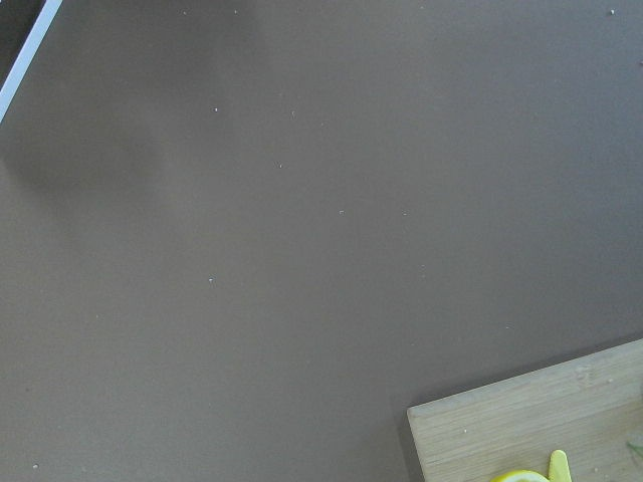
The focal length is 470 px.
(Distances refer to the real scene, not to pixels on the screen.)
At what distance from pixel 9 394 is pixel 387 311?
0.985 ft

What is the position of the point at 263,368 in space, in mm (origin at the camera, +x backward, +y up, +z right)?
(-370, -98, -46)

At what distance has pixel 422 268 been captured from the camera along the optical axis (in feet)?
1.23

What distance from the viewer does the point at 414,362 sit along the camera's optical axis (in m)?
0.38

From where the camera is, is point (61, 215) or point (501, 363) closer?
point (61, 215)

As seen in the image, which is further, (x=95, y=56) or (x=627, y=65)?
(x=627, y=65)

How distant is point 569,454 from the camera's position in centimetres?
36.8

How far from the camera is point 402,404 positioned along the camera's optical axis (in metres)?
0.38

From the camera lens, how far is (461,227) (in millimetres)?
375

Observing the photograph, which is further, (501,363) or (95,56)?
(501,363)

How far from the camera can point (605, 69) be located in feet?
1.24

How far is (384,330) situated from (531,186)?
0.17m

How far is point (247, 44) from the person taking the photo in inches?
14.18

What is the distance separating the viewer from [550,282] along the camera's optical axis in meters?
0.38

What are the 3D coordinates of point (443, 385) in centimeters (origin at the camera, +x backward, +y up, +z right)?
(-37.8, -11.5, 9.8)

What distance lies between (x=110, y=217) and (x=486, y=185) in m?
0.30

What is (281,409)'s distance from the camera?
14.63 inches

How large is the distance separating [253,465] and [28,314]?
0.21 metres

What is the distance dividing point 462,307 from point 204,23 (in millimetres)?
301

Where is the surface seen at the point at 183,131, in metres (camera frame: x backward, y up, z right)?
(-0.360, 0.087, -0.107)

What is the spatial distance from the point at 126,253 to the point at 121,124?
9.9 centimetres
